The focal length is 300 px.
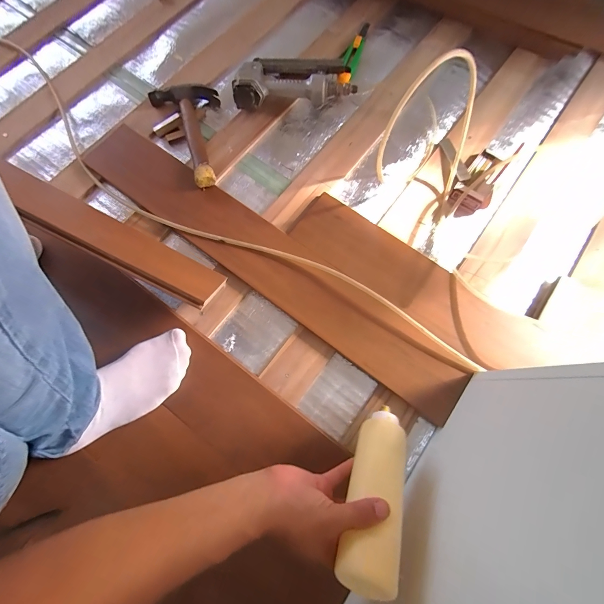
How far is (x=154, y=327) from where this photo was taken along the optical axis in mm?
501

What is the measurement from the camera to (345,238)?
55.3cm

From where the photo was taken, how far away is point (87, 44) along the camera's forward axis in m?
0.712

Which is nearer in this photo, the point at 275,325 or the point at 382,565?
the point at 382,565

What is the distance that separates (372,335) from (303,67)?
1.995 feet

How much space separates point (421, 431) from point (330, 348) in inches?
8.00

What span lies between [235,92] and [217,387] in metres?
0.585

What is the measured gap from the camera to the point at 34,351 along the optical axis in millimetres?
259

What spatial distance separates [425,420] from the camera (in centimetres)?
50.3

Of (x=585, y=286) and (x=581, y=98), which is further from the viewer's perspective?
(x=581, y=98)

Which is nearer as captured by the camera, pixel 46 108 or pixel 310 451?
pixel 310 451

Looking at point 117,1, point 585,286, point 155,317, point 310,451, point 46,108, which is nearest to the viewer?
point 310,451

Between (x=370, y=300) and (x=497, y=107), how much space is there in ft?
2.029

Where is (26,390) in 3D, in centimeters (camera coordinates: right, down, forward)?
(-25.5, 8.2, 27.5)

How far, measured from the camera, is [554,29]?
27.24 inches

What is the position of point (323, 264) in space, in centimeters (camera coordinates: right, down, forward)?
(3.9, -6.8, 53.2)

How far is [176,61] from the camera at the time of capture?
2.286 feet

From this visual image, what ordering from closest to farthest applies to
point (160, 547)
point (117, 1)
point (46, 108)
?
point (160, 547), point (46, 108), point (117, 1)

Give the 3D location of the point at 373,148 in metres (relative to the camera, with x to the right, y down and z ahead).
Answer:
(0.153, -0.329, 0.633)

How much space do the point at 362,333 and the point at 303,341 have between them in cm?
10.5

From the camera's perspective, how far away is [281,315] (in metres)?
0.548

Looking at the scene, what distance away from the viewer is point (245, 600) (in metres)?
0.451

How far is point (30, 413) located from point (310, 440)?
1.158 feet
